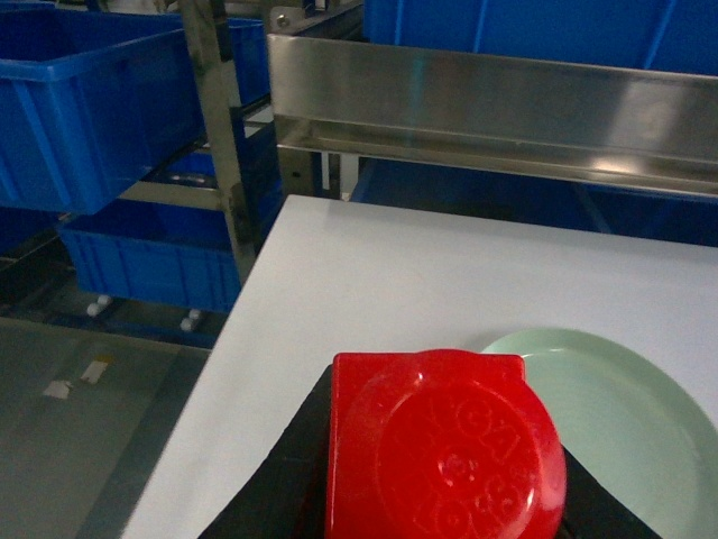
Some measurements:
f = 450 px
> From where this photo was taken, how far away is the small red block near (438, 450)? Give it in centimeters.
About 6.3cm.
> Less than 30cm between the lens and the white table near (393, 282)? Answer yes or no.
No.
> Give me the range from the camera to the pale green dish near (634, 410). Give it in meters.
About 0.339m.
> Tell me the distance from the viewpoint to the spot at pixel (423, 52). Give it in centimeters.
About 37.0cm.
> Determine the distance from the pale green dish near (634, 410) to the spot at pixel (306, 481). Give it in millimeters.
About 356mm.
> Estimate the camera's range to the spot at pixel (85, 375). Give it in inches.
About 48.1in.
